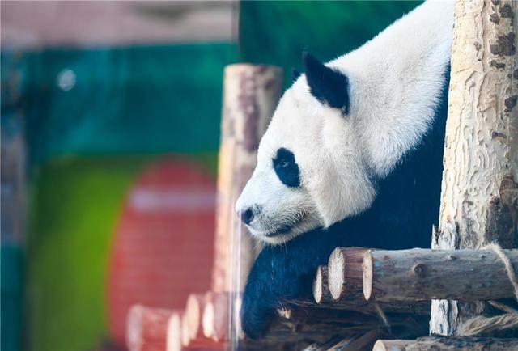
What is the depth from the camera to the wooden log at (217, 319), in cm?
640.2
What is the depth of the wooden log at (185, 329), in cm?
655.3
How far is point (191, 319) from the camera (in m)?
6.504
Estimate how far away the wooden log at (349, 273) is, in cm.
586.4
